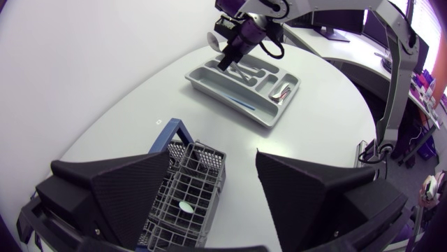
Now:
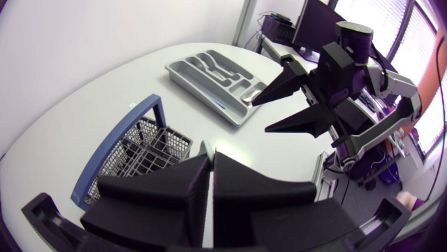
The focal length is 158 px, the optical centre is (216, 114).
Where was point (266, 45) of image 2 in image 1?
[287, 32]
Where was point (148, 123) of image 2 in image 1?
[175, 145]
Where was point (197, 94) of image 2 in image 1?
[223, 100]
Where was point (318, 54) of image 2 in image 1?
[340, 33]
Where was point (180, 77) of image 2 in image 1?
[202, 85]
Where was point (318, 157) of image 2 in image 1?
[357, 148]
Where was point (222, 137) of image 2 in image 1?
[256, 143]
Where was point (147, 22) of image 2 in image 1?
[157, 35]
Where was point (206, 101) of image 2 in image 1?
[233, 106]
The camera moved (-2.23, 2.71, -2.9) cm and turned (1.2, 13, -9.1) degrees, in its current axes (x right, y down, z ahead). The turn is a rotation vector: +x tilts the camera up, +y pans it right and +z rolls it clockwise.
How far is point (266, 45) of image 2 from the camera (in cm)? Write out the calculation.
Same point in image 1: (287, 32)
Lens distortion: too large to triangulate
Depth by eye: about 130.0 cm
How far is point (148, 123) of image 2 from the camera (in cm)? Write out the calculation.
Same point in image 1: (175, 145)
Lens distortion: too large to triangulate
Depth by eye: about 31.2 cm
